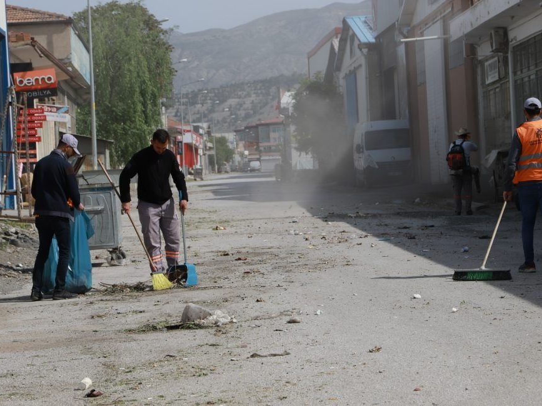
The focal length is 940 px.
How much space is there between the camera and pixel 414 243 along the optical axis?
14825 millimetres

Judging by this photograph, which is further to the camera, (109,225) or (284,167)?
(284,167)

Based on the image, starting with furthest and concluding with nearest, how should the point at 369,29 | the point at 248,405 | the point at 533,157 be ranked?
the point at 369,29
the point at 533,157
the point at 248,405

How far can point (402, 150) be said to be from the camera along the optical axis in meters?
38.1

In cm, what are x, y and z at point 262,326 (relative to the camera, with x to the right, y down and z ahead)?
(-7, 99, 756)

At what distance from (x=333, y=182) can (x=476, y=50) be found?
756 inches

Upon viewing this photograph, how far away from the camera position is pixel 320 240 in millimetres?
16332

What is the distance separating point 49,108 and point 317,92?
1509 inches

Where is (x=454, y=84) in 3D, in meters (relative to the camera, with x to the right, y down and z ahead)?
(6.47, -4.17, 33.09)

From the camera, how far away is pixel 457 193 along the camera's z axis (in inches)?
811

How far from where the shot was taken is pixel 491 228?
55.9 feet

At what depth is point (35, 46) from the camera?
3499cm

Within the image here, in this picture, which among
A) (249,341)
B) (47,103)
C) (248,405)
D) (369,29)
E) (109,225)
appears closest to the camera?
(248,405)

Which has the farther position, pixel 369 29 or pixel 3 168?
pixel 369 29

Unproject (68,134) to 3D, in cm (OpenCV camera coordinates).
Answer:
(-231, -78, 1080)

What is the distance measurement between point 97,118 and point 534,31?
28893 mm

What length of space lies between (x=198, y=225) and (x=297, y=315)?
1437 centimetres

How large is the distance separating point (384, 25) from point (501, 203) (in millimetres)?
25819

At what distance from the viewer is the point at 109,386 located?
221 inches

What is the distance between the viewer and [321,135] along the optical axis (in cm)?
6255

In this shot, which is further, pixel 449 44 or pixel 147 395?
pixel 449 44

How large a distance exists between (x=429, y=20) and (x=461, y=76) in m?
5.58

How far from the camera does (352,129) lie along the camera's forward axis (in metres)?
56.9
